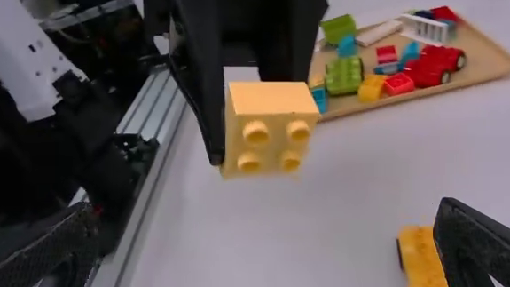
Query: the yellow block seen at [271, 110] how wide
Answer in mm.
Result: 32 millimeters
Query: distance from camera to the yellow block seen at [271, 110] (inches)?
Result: 4.8 inches
